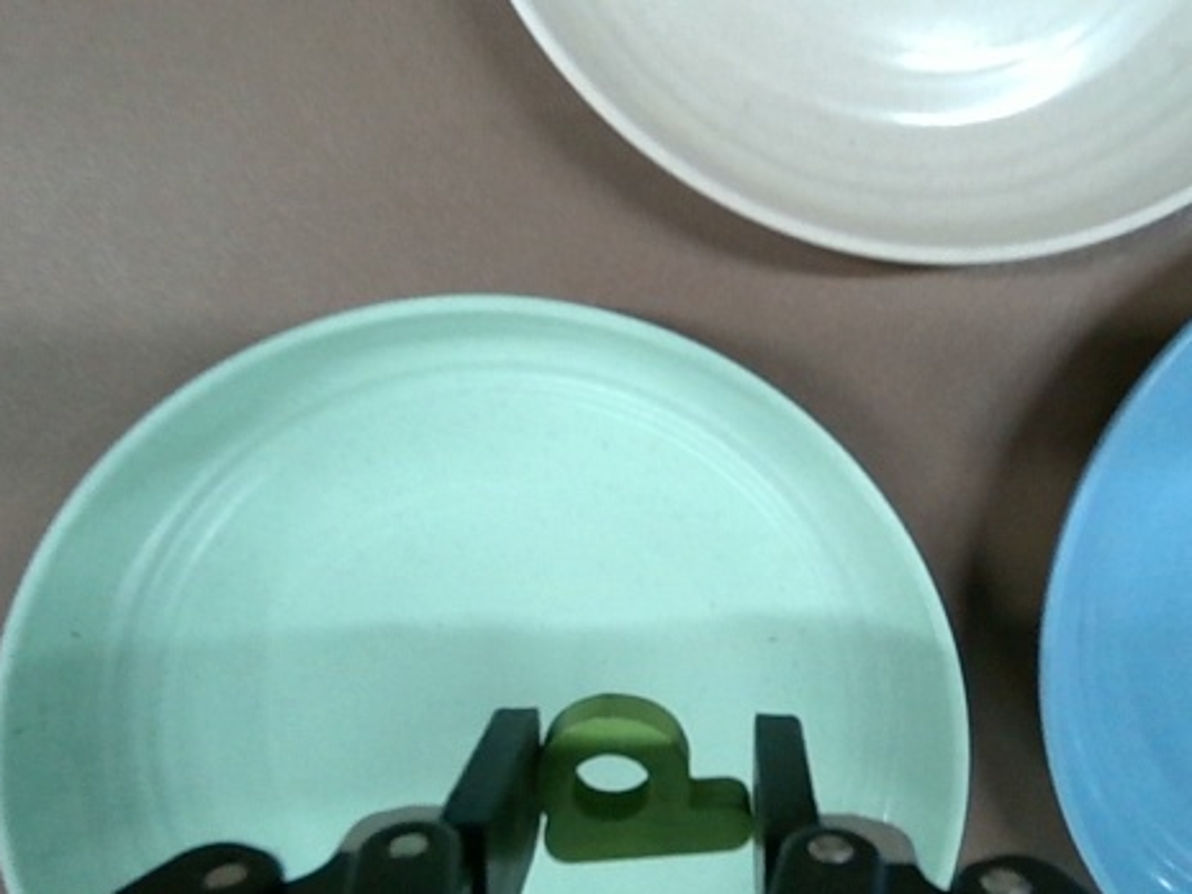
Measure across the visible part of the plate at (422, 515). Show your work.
True span: about 18.0 cm
Edge pixels: (9, 628), (925, 575)
Span in pixels = sqrt((925 - 9)^2 + (628 - 575)^2) = 918 px
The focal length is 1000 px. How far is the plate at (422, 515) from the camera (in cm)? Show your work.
Depth = focal length * true span / span in pixels = 1000 * 18.0 / 918 = 19.6 cm
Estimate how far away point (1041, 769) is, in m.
0.237
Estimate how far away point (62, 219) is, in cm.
20.9
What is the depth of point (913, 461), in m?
0.226
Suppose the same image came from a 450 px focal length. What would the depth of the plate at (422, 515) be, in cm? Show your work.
Depth = focal length * true span / span in pixels = 450 * 18.0 / 918 = 8.8 cm
